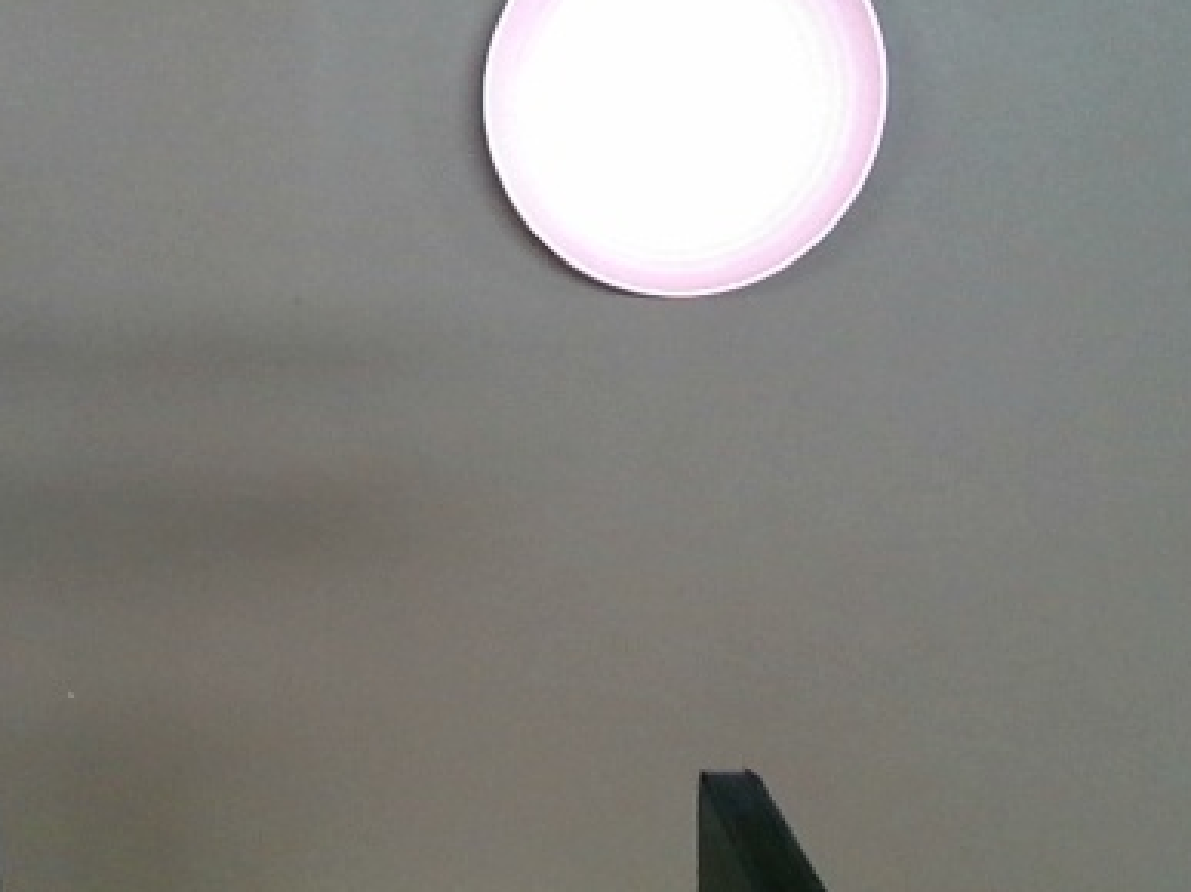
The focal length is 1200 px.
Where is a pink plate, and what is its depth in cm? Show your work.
Pixel: (687, 81)
Edge pixels: (484, 93), (884, 93)
Apparent span = 884 - 484 = 400 px
Real span ~ 19.6 cm
Distance = focal length * real span / apparent span = 1200 * 19.6 / 400 = 58.8 cm
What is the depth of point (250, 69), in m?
0.613
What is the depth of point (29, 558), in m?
0.668
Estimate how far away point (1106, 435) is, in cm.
62.4
